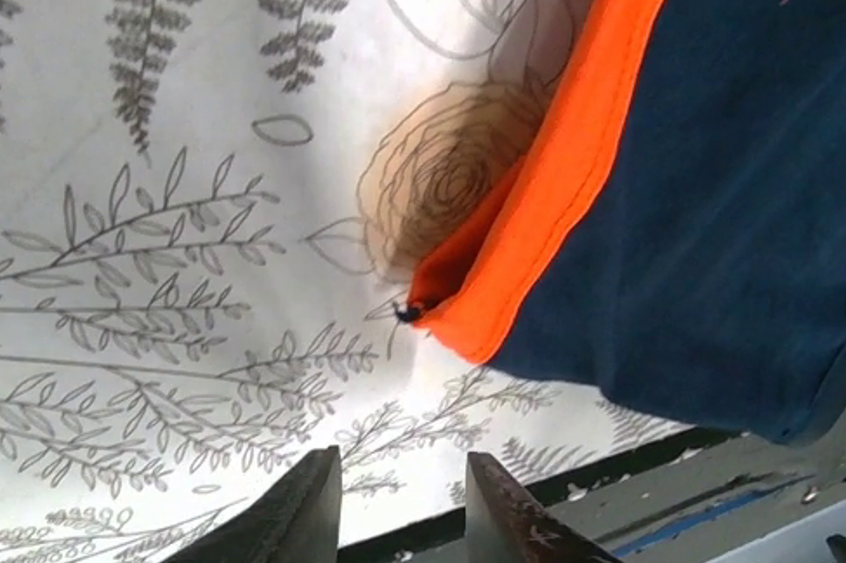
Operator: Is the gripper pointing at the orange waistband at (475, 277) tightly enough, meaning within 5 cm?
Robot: Yes.
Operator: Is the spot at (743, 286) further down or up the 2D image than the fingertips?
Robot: Up.
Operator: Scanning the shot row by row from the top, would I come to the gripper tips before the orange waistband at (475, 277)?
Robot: No.
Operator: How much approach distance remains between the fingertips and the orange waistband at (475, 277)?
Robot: Approx. 1.5 cm.
